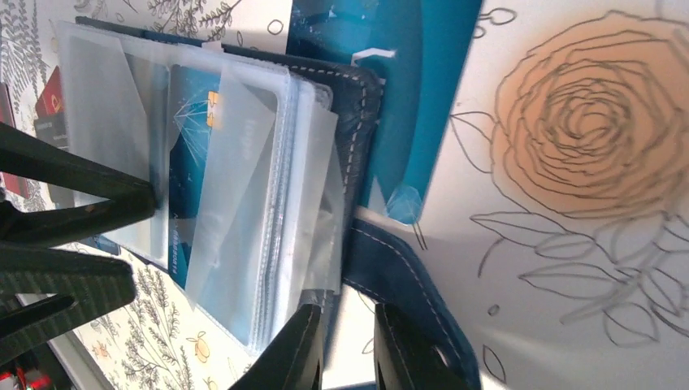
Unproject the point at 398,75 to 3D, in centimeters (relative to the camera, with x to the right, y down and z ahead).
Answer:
(1.3, -3.1, 8.7)

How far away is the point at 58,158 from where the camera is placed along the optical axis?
12.6 centimetres

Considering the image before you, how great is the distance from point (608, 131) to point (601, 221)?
0.018 m

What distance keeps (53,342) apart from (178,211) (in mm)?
273

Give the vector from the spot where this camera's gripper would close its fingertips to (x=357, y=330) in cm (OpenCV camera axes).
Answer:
(0.2, 0.8, 1.6)

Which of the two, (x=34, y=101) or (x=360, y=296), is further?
(x=34, y=101)

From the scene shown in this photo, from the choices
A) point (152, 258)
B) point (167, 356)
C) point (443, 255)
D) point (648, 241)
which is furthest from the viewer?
point (167, 356)

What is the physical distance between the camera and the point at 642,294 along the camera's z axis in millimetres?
68

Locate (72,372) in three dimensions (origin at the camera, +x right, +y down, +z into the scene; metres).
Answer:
(-0.224, 0.143, 0.283)

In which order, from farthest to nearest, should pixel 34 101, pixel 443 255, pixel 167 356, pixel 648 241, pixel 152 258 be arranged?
pixel 34 101 → pixel 167 356 → pixel 152 258 → pixel 443 255 → pixel 648 241

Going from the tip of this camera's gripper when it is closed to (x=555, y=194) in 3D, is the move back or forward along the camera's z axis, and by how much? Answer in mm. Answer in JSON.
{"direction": "back", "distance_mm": 22}

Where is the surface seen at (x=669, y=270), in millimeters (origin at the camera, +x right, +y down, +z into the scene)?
(61, 14, 66)

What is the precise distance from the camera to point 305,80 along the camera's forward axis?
0.089 metres

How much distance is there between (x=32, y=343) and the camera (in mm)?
107

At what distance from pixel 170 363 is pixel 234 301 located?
0.342ft

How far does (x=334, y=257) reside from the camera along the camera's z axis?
0.344 ft

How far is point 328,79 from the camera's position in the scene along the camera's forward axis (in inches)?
3.63

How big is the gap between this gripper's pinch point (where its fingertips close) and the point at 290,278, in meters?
0.024

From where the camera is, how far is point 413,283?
3.75 inches

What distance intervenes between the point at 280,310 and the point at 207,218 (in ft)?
0.133

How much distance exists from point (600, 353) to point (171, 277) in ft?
0.482

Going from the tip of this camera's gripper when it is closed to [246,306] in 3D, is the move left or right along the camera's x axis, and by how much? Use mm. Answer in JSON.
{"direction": "left", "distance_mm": 36}

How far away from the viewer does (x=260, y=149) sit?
3.89 inches

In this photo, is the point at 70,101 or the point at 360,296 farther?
the point at 70,101

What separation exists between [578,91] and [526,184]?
21 millimetres

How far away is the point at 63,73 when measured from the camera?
0.519 feet

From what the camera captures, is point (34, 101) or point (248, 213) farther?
point (34, 101)
